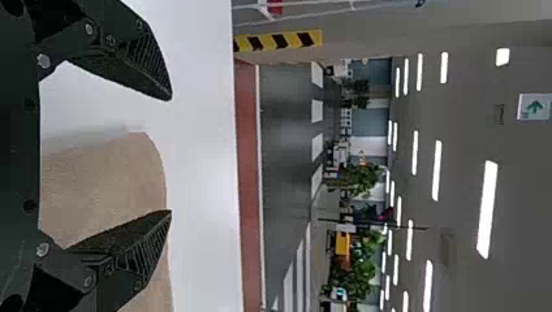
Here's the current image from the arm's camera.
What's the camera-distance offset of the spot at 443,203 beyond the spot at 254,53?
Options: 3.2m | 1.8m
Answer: 3.2m
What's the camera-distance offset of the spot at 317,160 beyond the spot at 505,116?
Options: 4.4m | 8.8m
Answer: 4.4m
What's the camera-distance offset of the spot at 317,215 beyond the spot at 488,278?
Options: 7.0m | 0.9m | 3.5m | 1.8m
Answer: 3.5m
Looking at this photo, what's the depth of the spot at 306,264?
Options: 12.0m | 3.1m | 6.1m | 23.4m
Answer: 6.1m
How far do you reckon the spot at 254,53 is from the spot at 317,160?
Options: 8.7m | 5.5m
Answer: 5.5m
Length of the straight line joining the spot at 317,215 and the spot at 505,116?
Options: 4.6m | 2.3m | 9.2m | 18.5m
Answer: 4.6m
